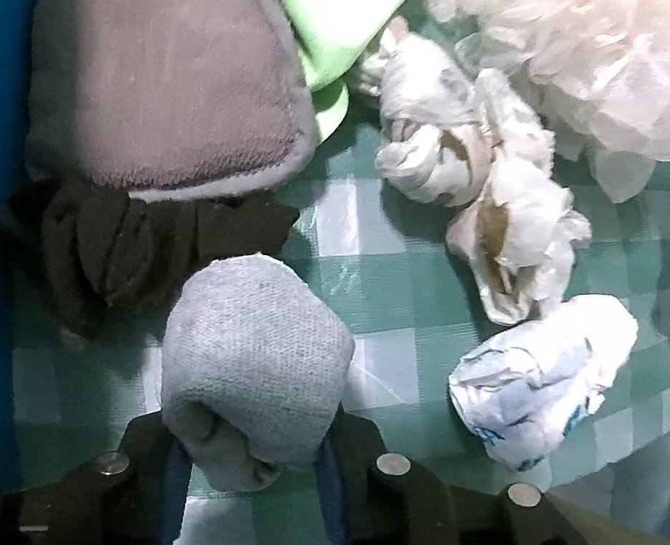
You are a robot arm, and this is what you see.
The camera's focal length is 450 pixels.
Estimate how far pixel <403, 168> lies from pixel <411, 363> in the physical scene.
6.5 cm
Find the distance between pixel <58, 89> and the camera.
12.6 cm
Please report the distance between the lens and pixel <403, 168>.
14.0 cm
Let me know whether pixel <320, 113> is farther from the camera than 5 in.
yep
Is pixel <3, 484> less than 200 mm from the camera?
yep
